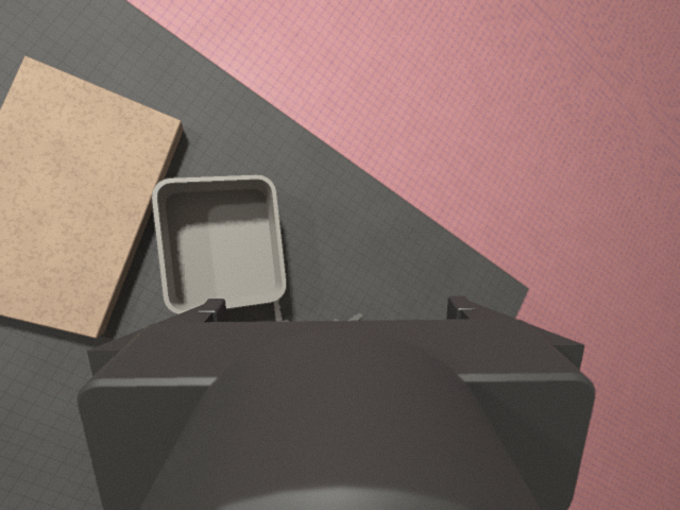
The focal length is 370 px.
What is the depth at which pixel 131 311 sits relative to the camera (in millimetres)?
352

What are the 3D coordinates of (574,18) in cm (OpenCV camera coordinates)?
(100.8, -101.7, 157.8)

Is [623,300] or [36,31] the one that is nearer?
[36,31]

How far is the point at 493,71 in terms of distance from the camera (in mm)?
1445

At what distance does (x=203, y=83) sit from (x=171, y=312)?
23.4cm

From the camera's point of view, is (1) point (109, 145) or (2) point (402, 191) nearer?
(1) point (109, 145)

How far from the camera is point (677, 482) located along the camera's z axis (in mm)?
1724

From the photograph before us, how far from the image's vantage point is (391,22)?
4.308 ft

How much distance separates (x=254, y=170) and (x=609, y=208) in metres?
1.782

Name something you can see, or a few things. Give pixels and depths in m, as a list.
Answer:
- bin (218,240): 0.374 m
- box (73,196): 0.319 m

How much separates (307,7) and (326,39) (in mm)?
116

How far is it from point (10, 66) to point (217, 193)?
0.204 metres

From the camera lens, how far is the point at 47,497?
32.9 centimetres

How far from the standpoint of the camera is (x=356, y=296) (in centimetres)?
42.1

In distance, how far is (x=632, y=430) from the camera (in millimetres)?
1642

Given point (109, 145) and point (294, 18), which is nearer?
point (109, 145)

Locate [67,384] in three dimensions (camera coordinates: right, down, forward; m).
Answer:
(-0.249, 0.118, 0.335)

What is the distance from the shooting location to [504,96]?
1.458 meters
